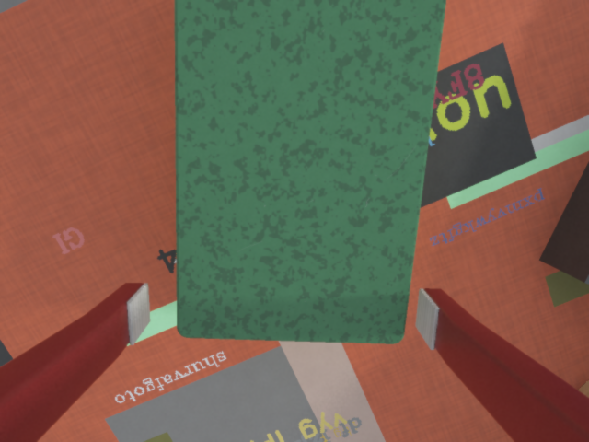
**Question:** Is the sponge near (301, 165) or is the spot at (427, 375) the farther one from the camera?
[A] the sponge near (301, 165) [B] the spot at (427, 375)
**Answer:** B

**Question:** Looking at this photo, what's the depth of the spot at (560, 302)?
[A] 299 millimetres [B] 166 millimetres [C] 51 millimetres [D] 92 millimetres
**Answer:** B

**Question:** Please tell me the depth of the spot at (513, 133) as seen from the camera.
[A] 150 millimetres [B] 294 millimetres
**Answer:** A

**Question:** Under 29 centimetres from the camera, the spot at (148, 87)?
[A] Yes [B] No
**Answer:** A

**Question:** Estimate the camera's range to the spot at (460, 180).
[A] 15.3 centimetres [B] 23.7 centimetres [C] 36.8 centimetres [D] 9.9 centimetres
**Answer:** A

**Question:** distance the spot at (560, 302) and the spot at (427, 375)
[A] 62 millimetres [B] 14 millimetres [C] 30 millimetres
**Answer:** A

